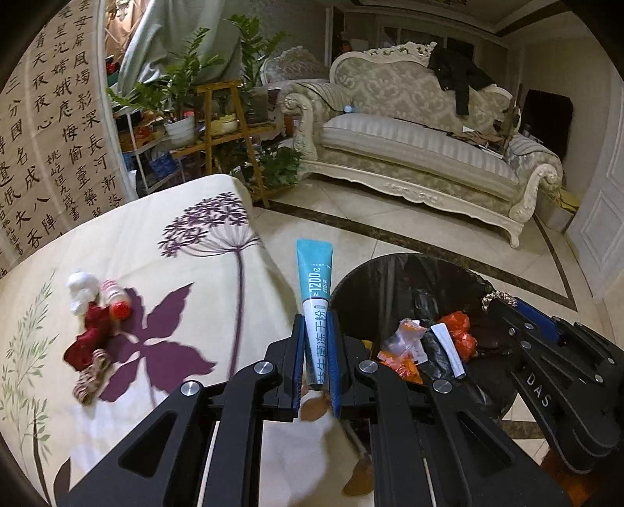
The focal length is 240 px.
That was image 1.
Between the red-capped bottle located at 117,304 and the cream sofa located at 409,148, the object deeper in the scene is the cream sofa.
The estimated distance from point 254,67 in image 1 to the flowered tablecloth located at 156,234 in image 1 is 1120 millimetres.
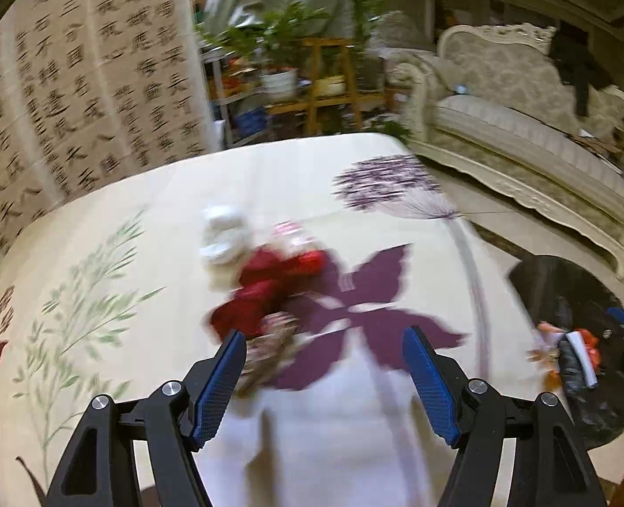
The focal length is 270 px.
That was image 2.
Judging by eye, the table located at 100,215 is 284 millimetres from the camera.
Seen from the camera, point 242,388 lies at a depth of 128 millimetres.
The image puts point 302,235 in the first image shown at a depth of 1215 millimetres.
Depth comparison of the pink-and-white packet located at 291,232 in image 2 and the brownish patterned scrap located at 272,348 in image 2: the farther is the pink-and-white packet.
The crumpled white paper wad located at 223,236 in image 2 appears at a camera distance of 183 millimetres.
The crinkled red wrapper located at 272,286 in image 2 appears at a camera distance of 154 millimetres.
